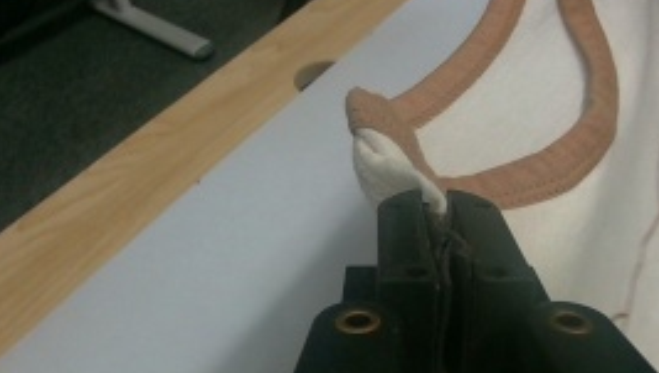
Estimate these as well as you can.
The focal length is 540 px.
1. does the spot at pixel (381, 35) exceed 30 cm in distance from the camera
yes
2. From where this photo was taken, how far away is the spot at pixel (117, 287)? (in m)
0.299 m
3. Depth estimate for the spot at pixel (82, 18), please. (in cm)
175.0 cm
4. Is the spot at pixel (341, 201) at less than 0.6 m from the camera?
yes
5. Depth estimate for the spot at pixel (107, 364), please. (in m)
0.268 m
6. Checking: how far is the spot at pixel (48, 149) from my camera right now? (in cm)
135.0 cm
